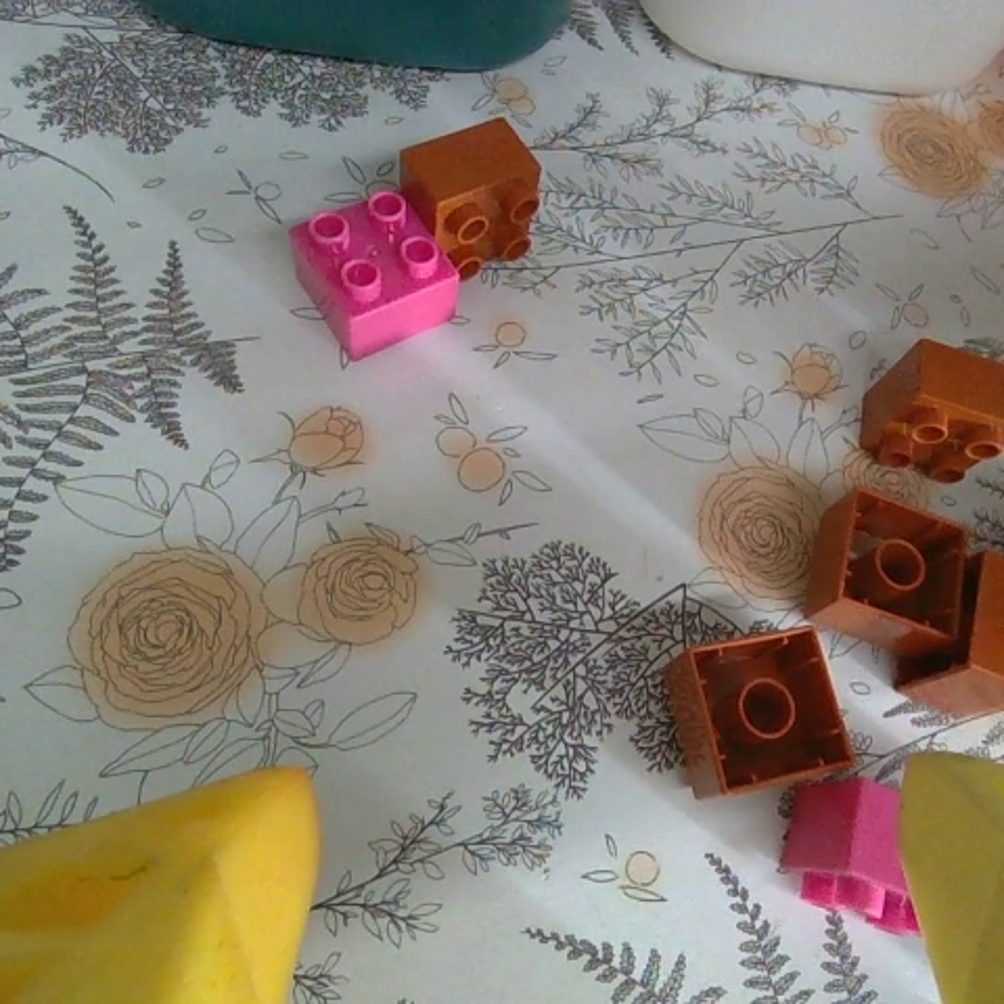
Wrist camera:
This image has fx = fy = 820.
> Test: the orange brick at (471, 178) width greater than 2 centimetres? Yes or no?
yes
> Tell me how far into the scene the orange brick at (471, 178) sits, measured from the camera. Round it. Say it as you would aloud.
twenty-one centimetres
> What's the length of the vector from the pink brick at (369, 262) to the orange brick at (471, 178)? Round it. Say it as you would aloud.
three centimetres
